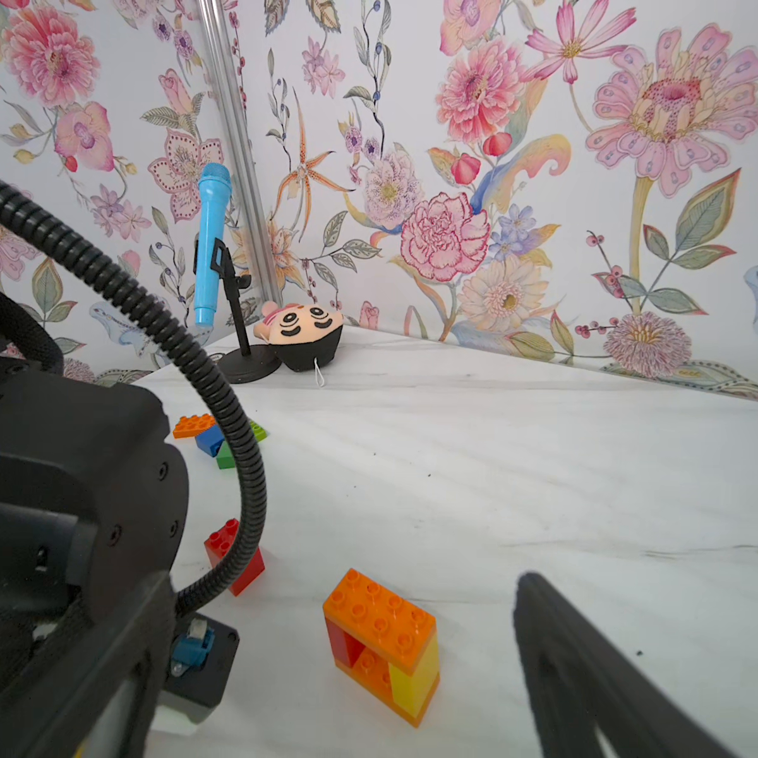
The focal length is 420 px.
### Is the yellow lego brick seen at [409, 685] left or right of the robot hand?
To grasp the yellow lego brick seen at [409, 685], the jaws have to slide right.

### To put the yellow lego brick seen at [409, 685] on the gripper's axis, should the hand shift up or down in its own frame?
In the gripper's frame, the vertical direction toward the yellow lego brick seen at [409, 685] is down.

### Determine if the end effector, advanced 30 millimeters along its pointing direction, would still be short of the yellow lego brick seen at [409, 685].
yes

